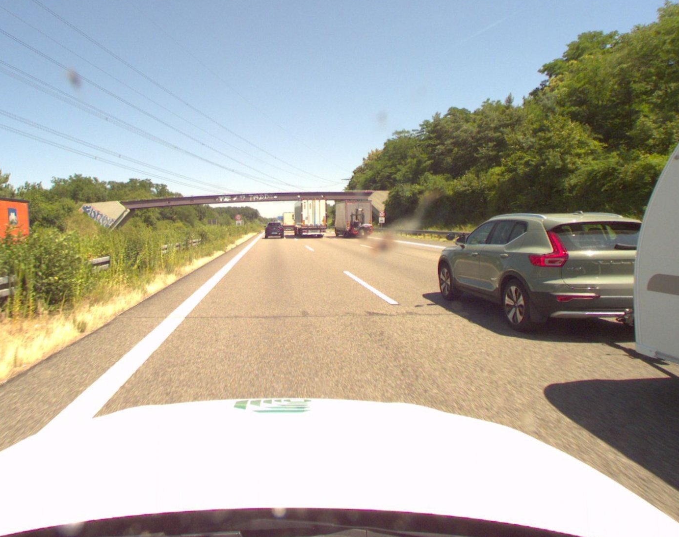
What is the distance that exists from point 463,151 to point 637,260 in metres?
47.9

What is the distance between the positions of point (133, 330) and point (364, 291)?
5.34m

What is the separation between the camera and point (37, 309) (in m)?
7.33

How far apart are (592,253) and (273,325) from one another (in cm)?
415

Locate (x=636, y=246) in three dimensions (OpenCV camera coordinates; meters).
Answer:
(2.98, -0.26, 5.42)

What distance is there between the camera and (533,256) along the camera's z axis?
6.67 meters

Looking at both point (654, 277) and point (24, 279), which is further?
point (24, 279)

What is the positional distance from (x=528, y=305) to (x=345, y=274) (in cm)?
765

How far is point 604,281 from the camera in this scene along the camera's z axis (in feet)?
18.1

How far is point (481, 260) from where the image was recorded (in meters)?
8.19

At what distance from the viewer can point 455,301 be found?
9570 mm

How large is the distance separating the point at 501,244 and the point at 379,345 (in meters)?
2.94

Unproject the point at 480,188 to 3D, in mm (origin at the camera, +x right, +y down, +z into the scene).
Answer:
(12006, -7026, 43487)

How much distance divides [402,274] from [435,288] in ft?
9.62

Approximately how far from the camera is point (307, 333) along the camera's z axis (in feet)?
21.9

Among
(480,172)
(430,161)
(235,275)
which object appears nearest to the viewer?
(235,275)

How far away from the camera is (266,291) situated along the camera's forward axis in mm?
10446

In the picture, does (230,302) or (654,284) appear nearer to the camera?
(654,284)

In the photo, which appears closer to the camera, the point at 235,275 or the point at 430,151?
the point at 235,275

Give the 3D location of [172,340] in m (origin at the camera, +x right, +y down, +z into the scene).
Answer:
(-2.21, 0.94, 6.12)

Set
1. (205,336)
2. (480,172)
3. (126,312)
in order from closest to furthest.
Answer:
(205,336), (126,312), (480,172)

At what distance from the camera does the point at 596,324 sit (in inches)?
225

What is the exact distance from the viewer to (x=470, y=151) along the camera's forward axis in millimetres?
51304
